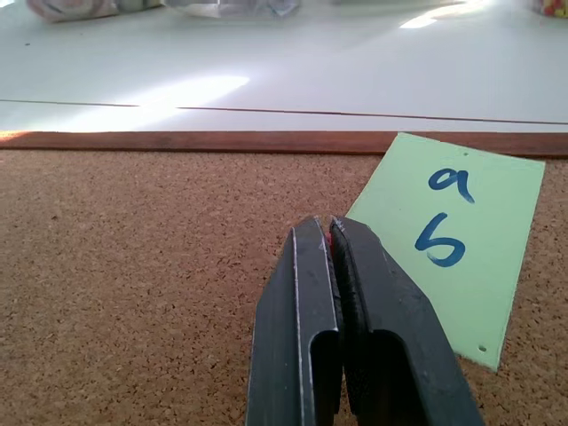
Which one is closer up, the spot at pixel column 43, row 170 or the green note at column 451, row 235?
The green note at column 451, row 235.
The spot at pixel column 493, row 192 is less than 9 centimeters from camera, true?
No.
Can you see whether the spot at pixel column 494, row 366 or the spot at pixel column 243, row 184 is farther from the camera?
The spot at pixel column 243, row 184.
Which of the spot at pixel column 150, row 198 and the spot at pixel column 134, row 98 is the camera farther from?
The spot at pixel column 134, row 98.
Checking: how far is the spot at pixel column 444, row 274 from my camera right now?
12.1 centimeters.
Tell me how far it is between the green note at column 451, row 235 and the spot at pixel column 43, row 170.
22.6 centimeters.
